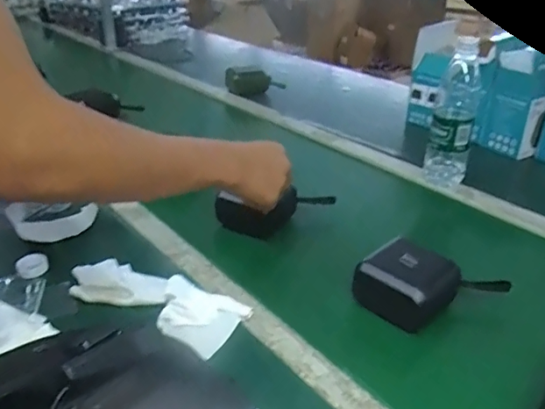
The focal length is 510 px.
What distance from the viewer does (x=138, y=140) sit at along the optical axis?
1.487 ft

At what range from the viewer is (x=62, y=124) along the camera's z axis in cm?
37.9

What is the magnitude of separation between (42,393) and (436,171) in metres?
0.66

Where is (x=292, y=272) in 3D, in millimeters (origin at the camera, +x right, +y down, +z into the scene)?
(30, 102, 767)

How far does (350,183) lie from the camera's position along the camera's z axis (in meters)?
1.03

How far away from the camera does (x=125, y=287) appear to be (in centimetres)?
55.3

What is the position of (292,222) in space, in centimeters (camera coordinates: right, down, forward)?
(2.9, 2.6, 73.9)

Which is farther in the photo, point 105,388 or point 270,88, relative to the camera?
point 270,88

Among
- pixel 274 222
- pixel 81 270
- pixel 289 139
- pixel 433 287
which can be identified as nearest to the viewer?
pixel 433 287

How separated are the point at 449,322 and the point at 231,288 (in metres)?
0.43

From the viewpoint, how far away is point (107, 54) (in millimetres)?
1785

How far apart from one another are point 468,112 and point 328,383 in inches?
19.71

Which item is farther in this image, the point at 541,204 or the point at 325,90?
the point at 325,90

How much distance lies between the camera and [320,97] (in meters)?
1.31

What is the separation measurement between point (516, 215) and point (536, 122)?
0.24 m

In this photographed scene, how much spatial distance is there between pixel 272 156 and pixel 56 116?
10.41 inches

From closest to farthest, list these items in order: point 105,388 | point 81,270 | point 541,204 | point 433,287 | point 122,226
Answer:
point 105,388 < point 433,287 < point 81,270 < point 122,226 < point 541,204

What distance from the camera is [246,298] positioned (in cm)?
56.3

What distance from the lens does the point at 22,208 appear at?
0.65 m

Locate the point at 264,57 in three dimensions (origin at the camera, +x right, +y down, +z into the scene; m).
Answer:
(-0.029, -0.510, 1.764)

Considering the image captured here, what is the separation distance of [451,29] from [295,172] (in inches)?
16.68

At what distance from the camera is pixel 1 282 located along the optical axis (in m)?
0.56

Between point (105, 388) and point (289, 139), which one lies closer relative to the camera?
point (105, 388)
